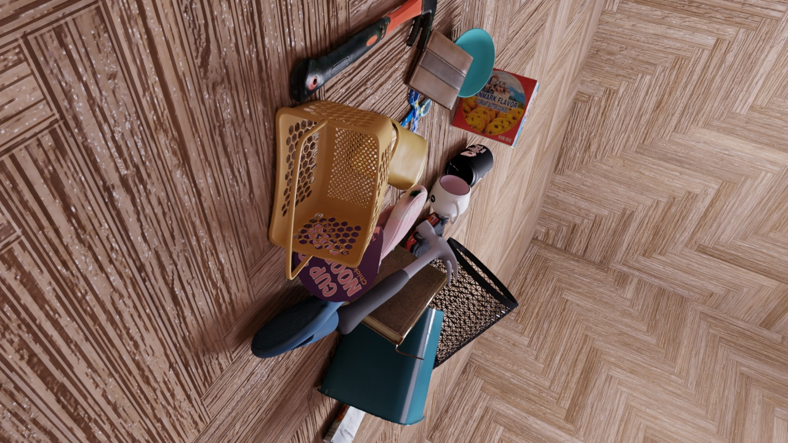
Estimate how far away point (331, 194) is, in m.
0.605
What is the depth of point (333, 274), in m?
0.776
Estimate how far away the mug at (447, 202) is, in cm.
124.2
